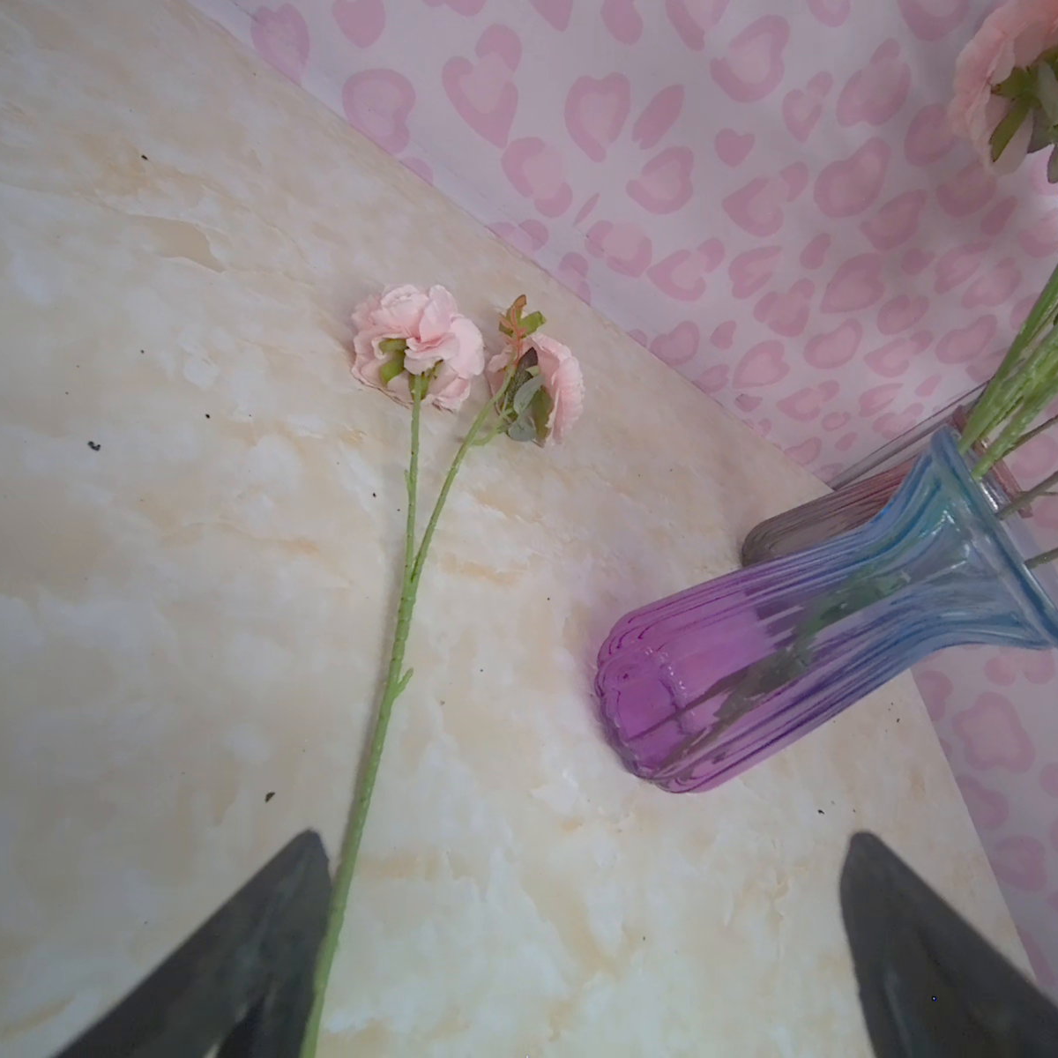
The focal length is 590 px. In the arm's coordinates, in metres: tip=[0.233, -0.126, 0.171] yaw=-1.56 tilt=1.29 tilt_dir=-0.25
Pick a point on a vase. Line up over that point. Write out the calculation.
Vase: pixel (745, 659)
Where the gripper would land: (222, 983)
Gap right in the image ≈ 0.170 m
Gap up in the image ≈ 0.126 m
Image right, in the arm's axes = (cos(yaw), sin(yaw)) = (cos(-1.56), sin(-1.56)) = (0.011, -1.000)
Image up, in the arm's axes = (-sin(yaw), cos(yaw)) = (1.000, 0.011)
Move = gap right × image right + gap up × image up = 0.170 × (0.011, -1.000) + 0.126 × (1.000, 0.011) = (0.128, -0.169) m
Target = tip + move = (0.233, -0.126) + (0.128, -0.169) = (0.361, -0.295) m
Distance to move = √(0.128² + (-0.169)²) = 0.212 m
Lined up before moving (within 0.02 m)? 0.212 ≥ 0.02, so no
